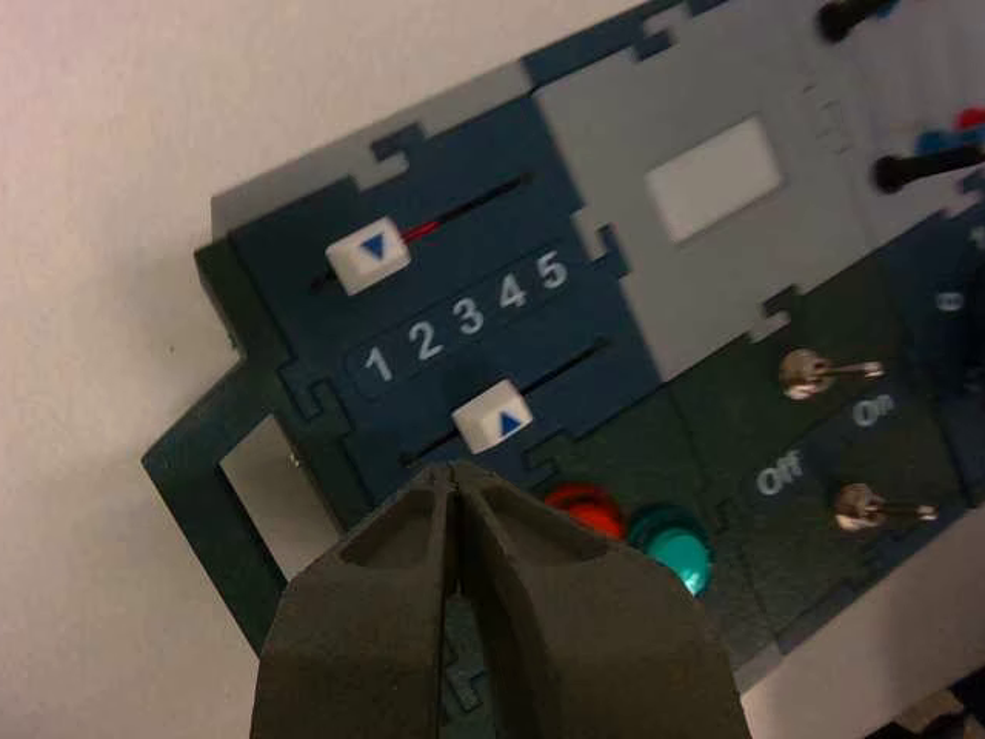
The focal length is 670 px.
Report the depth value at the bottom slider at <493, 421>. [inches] It's roughly 7.1 inches from the lens.
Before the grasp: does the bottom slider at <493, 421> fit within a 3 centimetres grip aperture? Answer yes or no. Yes.
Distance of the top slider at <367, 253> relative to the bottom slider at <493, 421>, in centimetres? I'd say 5.6 centimetres.
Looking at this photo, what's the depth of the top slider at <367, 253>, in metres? 0.168 metres or so.
